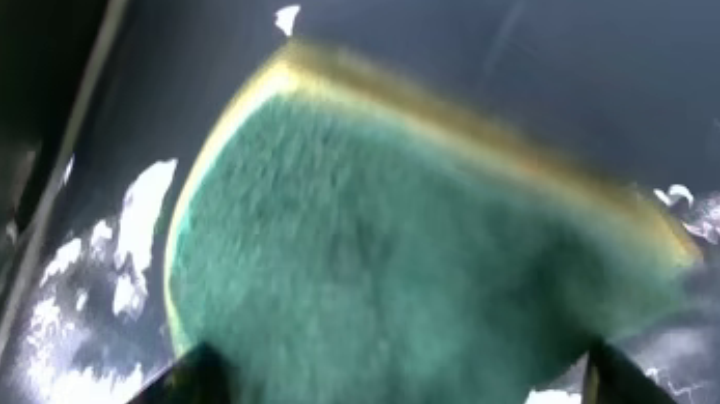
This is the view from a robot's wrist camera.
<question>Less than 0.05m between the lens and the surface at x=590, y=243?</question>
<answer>No.</answer>
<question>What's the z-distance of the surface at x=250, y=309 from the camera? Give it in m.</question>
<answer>Close to 0.090m.</answer>
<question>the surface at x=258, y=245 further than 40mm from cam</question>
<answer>Yes.</answer>
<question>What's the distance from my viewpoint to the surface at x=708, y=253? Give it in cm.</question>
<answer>That's 11.6cm.</answer>
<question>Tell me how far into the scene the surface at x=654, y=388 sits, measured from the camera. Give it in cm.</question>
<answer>The depth is 7.8cm.</answer>
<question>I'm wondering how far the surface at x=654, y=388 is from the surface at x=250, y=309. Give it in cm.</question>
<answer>The distance is about 5.0cm.</answer>
